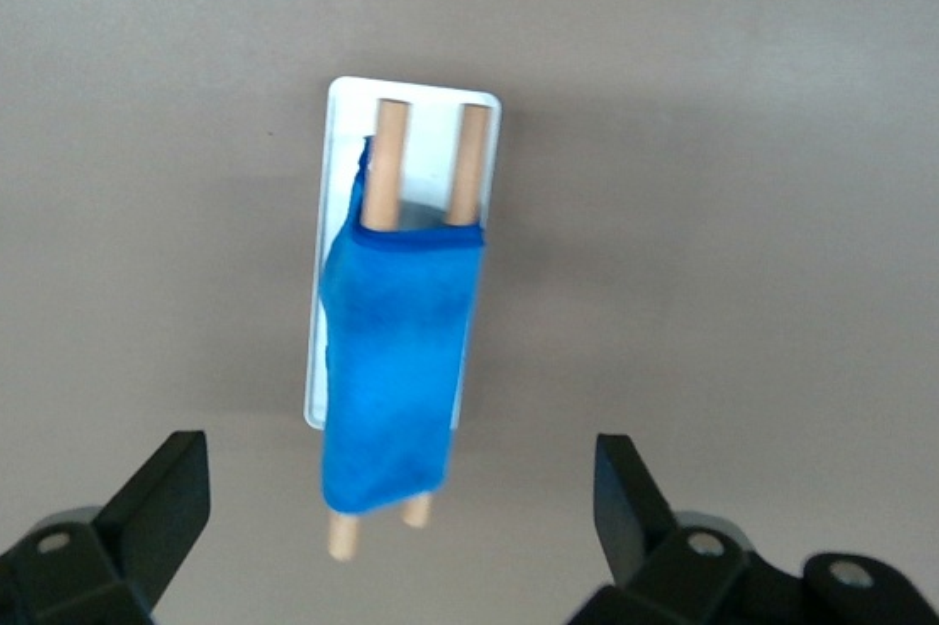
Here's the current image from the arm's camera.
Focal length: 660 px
In the end effector frame, the vertical misalignment between the approach axis and the white plate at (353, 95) is 0.12 metres up.
With the gripper as reference, the white plate sits to the left.
